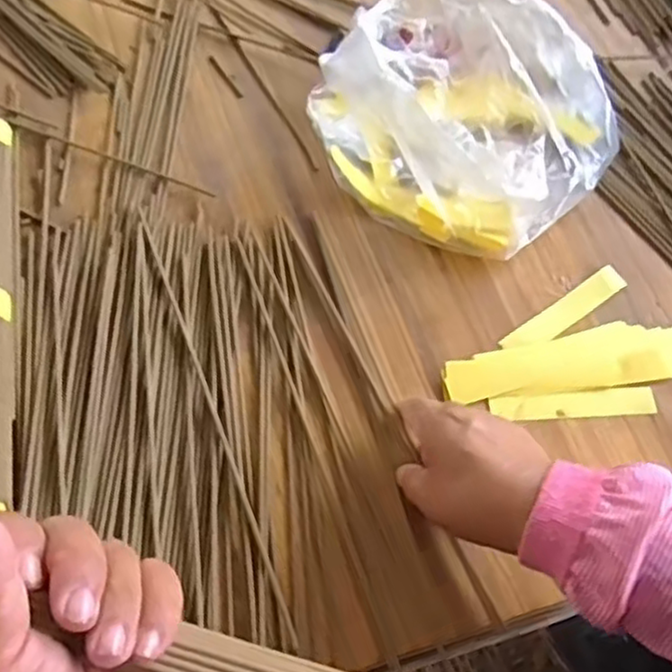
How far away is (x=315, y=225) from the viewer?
52.4 cm

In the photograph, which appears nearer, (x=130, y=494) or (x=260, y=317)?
(x=130, y=494)

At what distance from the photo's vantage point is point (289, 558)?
1.281ft

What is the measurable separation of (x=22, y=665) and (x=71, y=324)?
0.284 meters

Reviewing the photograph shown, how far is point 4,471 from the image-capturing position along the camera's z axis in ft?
1.331

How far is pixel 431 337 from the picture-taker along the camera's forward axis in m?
0.476

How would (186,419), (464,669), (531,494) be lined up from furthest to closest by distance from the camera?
(464,669), (186,419), (531,494)

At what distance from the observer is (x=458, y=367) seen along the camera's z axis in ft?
1.492

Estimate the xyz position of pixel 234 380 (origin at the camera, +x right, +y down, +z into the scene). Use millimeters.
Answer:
(-63, 29, 449)

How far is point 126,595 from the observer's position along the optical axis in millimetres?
236

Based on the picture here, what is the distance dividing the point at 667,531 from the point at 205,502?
248 mm

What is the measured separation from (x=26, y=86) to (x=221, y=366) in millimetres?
305

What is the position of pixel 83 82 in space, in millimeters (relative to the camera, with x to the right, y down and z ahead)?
(-196, -195, 602)

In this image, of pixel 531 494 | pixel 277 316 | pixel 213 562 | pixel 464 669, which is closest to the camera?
pixel 531 494

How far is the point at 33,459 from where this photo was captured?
0.417 m

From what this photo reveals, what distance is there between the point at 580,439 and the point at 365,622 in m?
0.178

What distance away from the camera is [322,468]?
41.9 cm

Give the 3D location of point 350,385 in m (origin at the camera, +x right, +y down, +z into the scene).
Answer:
(0.010, 0.033, 0.454)

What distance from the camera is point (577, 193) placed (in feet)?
1.703

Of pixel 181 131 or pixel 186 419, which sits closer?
pixel 186 419

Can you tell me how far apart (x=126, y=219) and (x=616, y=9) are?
0.486 m

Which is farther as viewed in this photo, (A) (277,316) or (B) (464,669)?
(B) (464,669)

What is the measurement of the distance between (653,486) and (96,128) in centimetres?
47.7
